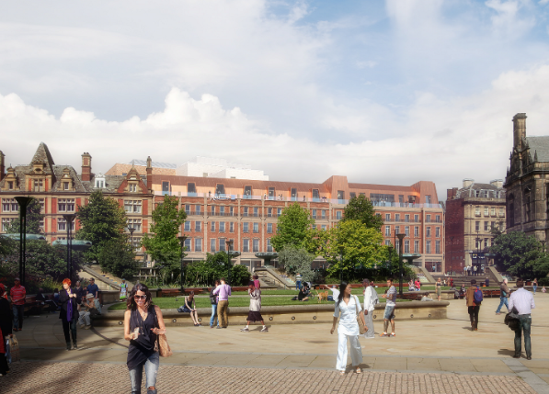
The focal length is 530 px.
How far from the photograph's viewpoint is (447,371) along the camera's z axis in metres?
10.6

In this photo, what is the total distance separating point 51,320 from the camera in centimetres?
2162

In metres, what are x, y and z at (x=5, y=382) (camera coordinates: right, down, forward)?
(-5.13, 3.56, 10.34)

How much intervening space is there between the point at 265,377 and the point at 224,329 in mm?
8382

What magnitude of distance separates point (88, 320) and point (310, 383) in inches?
453

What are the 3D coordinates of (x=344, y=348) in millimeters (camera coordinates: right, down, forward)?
(1384, 3005, 10457)

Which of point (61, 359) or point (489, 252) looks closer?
point (61, 359)

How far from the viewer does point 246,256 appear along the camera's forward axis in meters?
79.1

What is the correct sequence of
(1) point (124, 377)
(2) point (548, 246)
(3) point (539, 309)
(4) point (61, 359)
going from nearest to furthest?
(1) point (124, 377)
(4) point (61, 359)
(3) point (539, 309)
(2) point (548, 246)

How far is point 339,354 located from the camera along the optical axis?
411 inches

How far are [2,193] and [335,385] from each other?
7627 cm

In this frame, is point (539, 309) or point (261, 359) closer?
point (261, 359)

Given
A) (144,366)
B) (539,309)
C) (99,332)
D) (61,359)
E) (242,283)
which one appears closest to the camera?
(144,366)

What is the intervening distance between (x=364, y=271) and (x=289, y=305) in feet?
118

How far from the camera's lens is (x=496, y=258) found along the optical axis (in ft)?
240

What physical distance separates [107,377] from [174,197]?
2096 inches

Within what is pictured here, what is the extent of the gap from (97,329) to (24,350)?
14.3ft

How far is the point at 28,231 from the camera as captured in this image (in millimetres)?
66538

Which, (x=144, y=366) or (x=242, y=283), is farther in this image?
(x=242, y=283)

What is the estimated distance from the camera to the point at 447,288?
49.2 metres

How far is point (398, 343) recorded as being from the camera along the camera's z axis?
48.7ft

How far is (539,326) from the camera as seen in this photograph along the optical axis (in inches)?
787

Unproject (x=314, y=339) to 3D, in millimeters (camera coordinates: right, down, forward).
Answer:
(1220, 4296, 15952)
